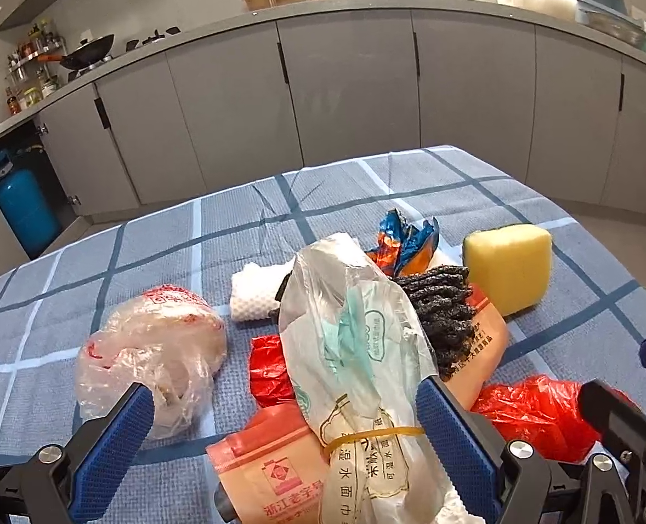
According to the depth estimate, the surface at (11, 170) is 1.118 meters from the camera.
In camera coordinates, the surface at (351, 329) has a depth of 0.111 meters.
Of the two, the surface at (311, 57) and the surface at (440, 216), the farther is the surface at (311, 57).
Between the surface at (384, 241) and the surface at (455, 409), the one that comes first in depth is the surface at (455, 409).
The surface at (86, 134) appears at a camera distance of 1.188 meters.
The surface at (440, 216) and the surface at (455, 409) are 0.259 meters apart.
